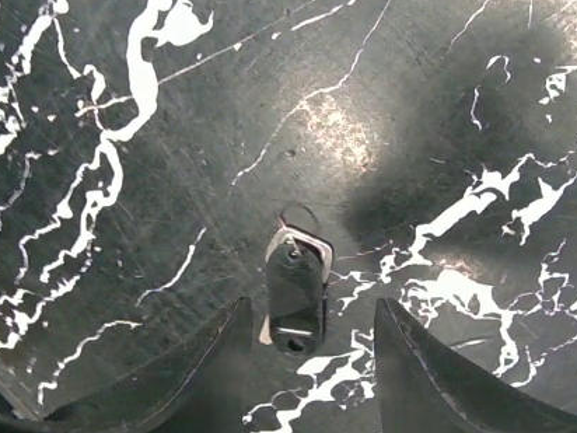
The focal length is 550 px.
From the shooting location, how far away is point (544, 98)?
0.536 feet

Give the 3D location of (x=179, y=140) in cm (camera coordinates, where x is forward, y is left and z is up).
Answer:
(21.2, 4.1, 2.8)

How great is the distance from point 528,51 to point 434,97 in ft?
0.10

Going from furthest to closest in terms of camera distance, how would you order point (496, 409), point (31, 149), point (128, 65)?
point (31, 149) → point (128, 65) → point (496, 409)

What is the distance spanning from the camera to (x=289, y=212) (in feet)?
0.67

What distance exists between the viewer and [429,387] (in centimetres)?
8.4

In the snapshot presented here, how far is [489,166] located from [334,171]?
0.172ft

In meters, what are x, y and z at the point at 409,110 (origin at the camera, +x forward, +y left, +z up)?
(0.178, -0.040, 0.035)

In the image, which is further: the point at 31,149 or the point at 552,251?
the point at 31,149

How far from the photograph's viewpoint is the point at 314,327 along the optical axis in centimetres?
21.1

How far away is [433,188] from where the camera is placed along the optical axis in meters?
0.18

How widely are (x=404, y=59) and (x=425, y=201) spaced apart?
0.154ft

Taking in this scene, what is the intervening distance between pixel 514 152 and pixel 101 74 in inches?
6.03

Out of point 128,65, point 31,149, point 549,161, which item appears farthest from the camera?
point 31,149

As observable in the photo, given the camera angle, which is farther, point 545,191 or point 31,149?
point 31,149

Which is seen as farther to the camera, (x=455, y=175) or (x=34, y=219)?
(x=34, y=219)

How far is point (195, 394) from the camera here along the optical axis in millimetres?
83

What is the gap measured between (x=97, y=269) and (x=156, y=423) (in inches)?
7.51

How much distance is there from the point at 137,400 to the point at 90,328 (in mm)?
194

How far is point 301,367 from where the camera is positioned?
0.22 metres

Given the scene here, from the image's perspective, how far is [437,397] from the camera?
0.08 m

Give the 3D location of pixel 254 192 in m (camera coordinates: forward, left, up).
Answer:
(0.207, 0.013, 0.009)

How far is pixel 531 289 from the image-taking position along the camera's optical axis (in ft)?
0.59
